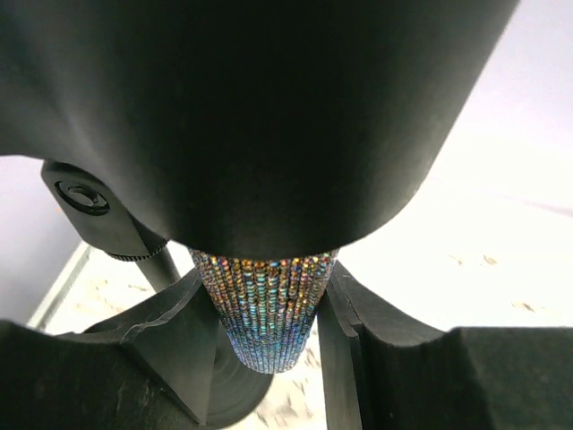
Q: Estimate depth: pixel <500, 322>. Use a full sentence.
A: The camera sees pixel <500, 322> at a depth of 34.9 centimeters.
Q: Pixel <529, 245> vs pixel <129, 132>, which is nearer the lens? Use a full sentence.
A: Comparing pixel <529, 245> and pixel <129, 132>, the smaller distance from the camera belongs to pixel <129, 132>.
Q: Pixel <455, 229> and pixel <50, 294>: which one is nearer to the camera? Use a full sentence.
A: Pixel <455, 229> and pixel <50, 294> differ in depth, and the closer of them is pixel <50, 294>.
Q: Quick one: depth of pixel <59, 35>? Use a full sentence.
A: The distance from the camera to pixel <59, 35> is 3.5 centimeters.
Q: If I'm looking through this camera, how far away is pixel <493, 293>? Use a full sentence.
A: The picture puts pixel <493, 293> at a depth of 36.6 centimeters.
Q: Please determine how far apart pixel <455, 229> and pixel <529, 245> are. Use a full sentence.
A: The distance of pixel <455, 229> from pixel <529, 245> is about 8.8 centimeters.
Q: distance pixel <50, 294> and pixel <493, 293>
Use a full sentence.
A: The segment joining pixel <50, 294> and pixel <493, 293> has a length of 44.9 centimeters.
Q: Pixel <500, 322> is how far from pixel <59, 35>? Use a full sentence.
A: As the crow flies, pixel <59, 35> to pixel <500, 322> is 41.2 centimeters.
